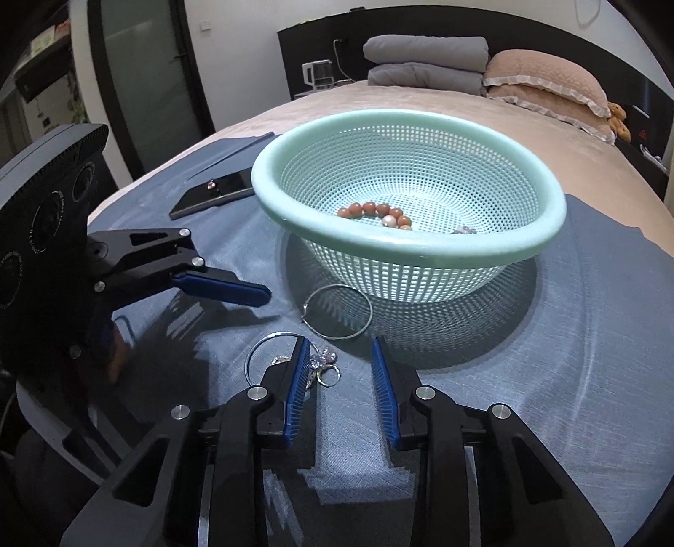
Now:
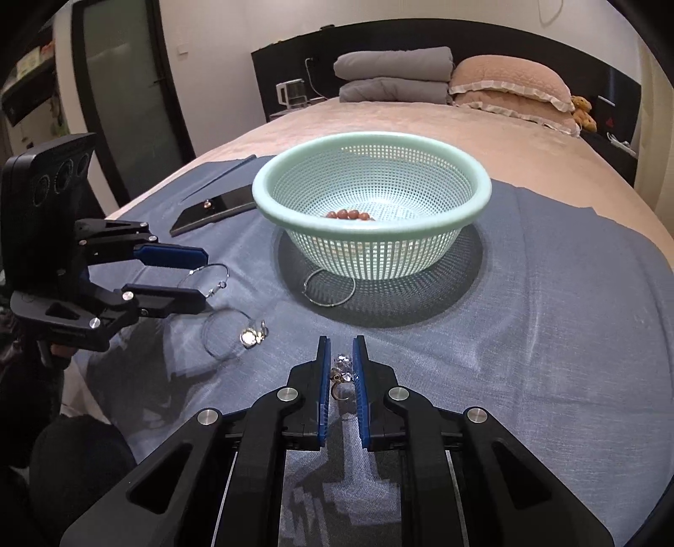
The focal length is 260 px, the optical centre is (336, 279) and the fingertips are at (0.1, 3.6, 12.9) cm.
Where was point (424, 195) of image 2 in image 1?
[472, 195]
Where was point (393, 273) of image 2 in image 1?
[429, 296]
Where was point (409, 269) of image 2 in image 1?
[453, 293]
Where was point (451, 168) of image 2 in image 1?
[510, 166]
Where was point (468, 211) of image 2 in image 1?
[538, 234]
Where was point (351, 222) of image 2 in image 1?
[378, 227]
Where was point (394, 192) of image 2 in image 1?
[433, 185]
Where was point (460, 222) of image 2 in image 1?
[528, 249]
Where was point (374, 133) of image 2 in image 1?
[408, 112]
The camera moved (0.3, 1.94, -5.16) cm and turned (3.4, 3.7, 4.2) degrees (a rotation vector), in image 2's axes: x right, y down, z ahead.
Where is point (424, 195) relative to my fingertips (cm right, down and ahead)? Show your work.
In image 1: (472, 195)
Lens distortion: too large to triangulate
Estimated depth ≈ 27.7 cm
Right of the camera ≈ 10.2 cm
Down from the camera ≈ -9.7 cm
Offset = (right, down, depth) - fingertips = (10.2, -9.7, 27.7) - (0.1, 3.6, 12.9) = (10.1, -13.3, 14.8) cm
Between the fingers? no
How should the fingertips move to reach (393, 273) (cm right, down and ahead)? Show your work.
In image 1: (429, 296)
Lens distortion: small
Without the rotation = (429, 296) rotated by (-3.4, -3.7, -4.2) degrees = (412, 305)
Parallax in y = 305 - 273 = 32 px
Pixels from centre = 305 - 279 = 26 px
Depth = (focal length × move down - pixels from centre × move ahead) / parallax = (260 × 1.94 - 26 × (-5.16)) / 32 = (504.4 - (-134.16)) / 32 = 638.56 / 32 = 20.0 cm
Right of the camera = (x - centre x) × depth / focal length = (393 - 336) × 20.0 / 260 = 4.4 cm
Down from the camera = (y - centre y) × depth / focal length = (273 - 279) × 20.0 / 260 = -0.5 cm
Offset = (right, down, depth) - fingertips = (4.4, -0.5, 20.0) - (0.1, 3.6, 12.9) = (4.3, -4.1, 7.1) cm
Between the fingers? no
